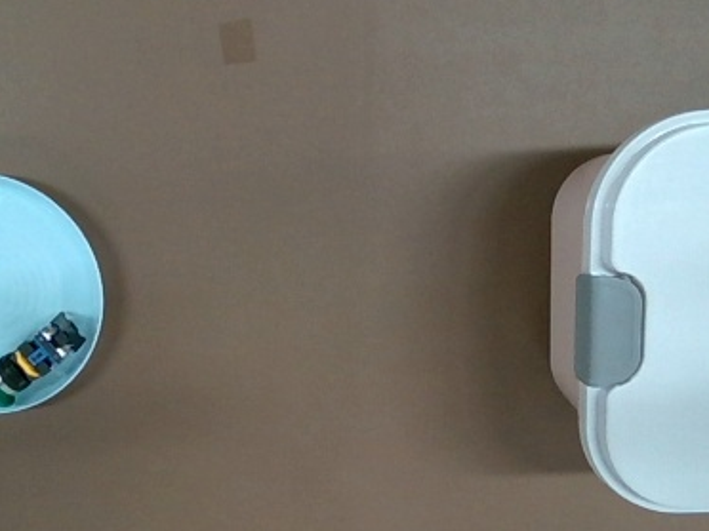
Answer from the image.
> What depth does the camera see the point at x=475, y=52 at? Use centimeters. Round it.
56 cm from the camera.
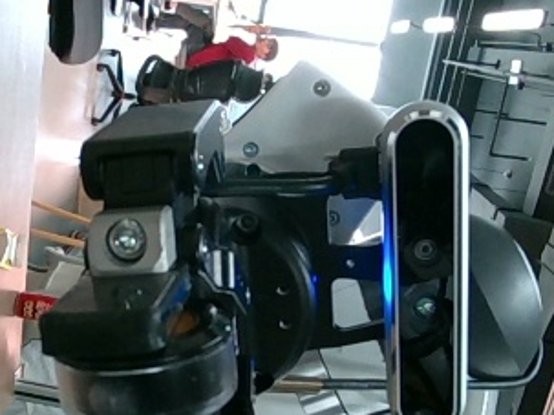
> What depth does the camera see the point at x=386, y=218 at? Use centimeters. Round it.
19 cm from the camera.
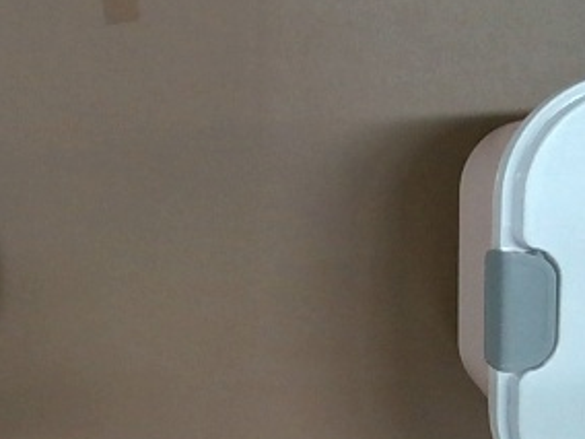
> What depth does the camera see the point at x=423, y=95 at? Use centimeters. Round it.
58 cm from the camera.
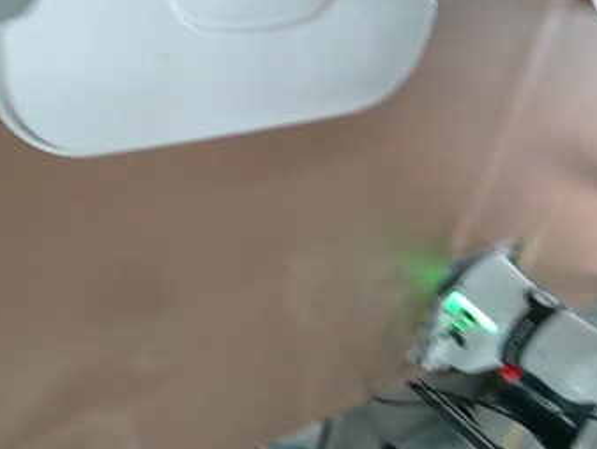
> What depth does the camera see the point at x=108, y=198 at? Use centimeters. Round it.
61 cm from the camera.
